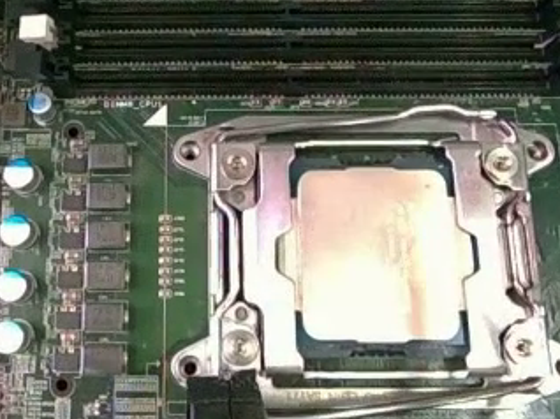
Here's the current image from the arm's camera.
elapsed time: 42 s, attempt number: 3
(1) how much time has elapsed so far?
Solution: 42 seconds
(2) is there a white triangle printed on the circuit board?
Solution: yes, there's a white triangle printed on the board.
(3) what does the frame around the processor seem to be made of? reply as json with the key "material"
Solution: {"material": "metal"}
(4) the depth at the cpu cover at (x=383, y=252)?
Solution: ~18.2 centimeters
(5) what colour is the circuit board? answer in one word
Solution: green
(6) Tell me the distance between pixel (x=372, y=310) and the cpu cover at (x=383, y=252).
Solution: ~1.5 centimeters
